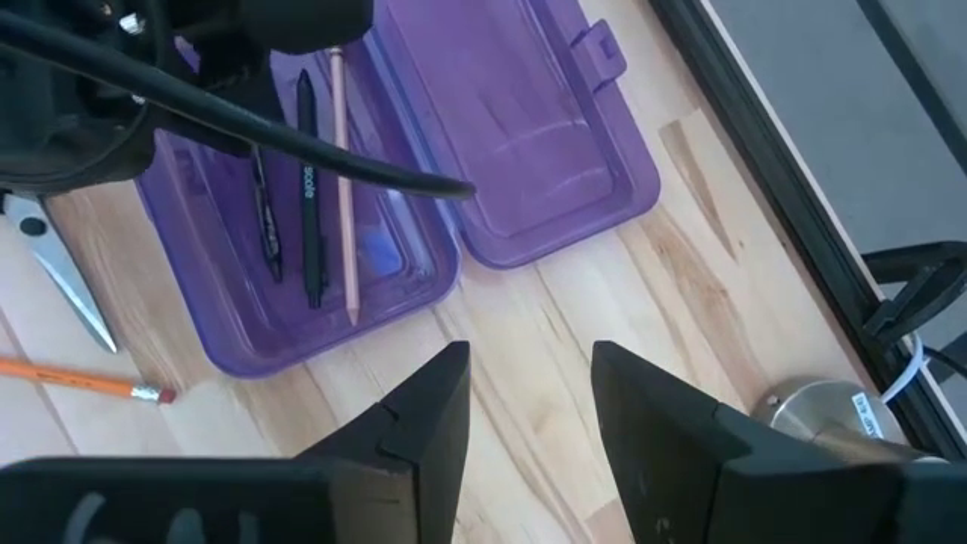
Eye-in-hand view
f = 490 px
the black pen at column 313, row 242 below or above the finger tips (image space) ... Above
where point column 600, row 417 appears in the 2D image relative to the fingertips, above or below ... Below
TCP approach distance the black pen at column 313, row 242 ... 0.17m
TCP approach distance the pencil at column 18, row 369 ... 0.13m
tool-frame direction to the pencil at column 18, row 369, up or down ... Down
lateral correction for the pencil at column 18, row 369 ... Left 0.26m
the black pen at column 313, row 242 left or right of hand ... Left
